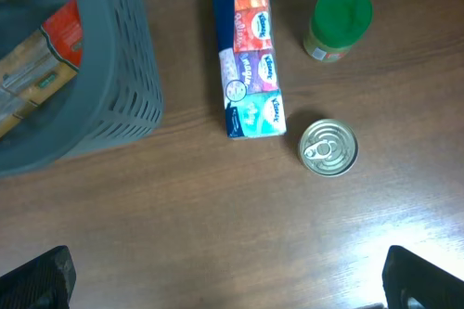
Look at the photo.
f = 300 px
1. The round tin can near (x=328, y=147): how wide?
Around 74 millimeters across.
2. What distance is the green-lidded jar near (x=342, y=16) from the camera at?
I'd say 346 millimeters.
